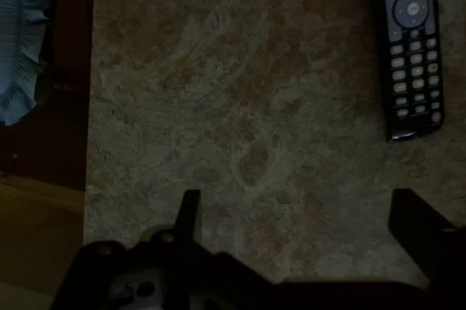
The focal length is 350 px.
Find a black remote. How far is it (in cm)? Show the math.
Location: (413, 65)
Edge pixels: (379, 60), (440, 56)
Size in the image = sqrt((440 - 379)**2 + (60 - 56)**2) = 61 px
Actual size ~ 4.6 cm
Distance = focal length * actual size / size in the image = 350 * 4.6 / 61 = 26.4 cm
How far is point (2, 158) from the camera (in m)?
1.037
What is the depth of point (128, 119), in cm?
36.1
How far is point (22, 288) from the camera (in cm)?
62.6
